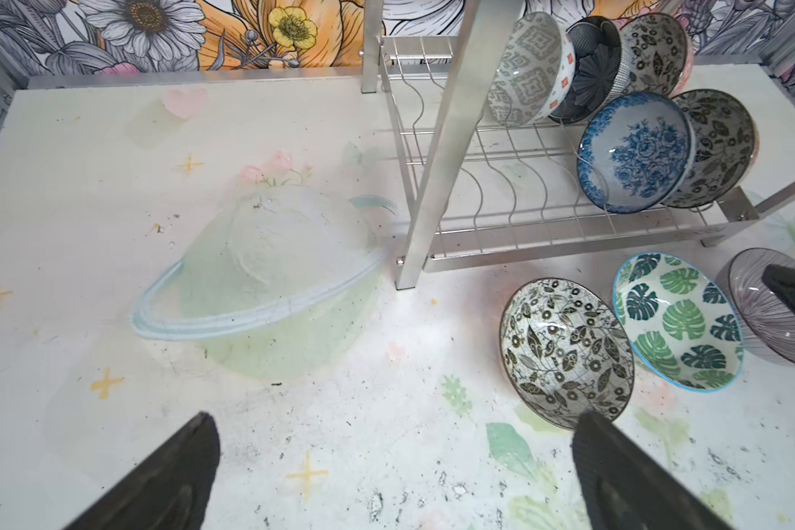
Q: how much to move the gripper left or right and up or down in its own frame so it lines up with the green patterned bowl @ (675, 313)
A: 29.4cm right and 15.9cm down
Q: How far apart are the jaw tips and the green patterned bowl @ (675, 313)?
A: roughly 41.2cm
